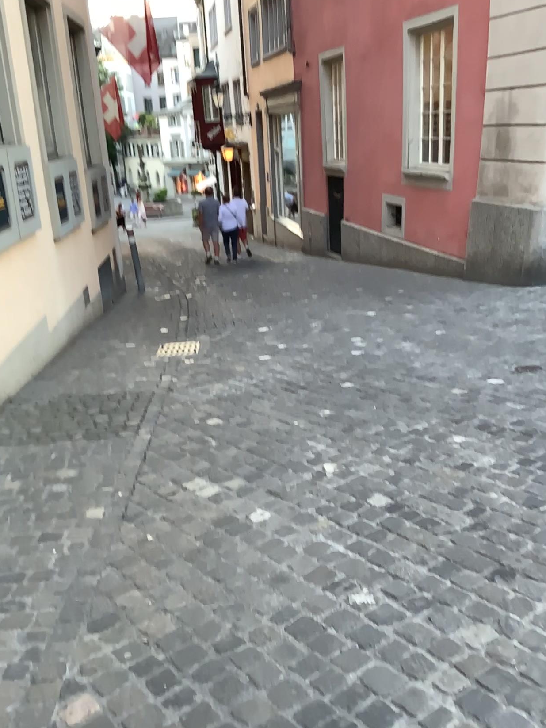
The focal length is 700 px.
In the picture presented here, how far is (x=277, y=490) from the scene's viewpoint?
3247 mm

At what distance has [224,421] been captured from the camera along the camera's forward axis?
4.26 meters

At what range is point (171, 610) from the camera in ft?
7.82

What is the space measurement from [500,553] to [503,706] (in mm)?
794

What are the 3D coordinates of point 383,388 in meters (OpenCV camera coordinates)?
(0.74, 0.16, 4.68)

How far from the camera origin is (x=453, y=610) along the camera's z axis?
2259 millimetres

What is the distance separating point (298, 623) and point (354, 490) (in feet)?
3.32

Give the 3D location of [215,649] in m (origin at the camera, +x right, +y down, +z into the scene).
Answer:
(-0.17, 0.86, 2.16)

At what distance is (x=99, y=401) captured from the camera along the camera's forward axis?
4887mm

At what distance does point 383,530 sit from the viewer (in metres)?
2.80

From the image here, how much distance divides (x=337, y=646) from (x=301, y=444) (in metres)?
1.73

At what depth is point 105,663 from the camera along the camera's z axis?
7.03ft

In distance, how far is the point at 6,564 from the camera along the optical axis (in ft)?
9.06

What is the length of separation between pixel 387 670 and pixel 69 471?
7.16 feet

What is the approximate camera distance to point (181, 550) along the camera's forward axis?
2.77 meters

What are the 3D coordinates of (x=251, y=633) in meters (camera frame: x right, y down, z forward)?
(-0.07, 0.84, 2.22)
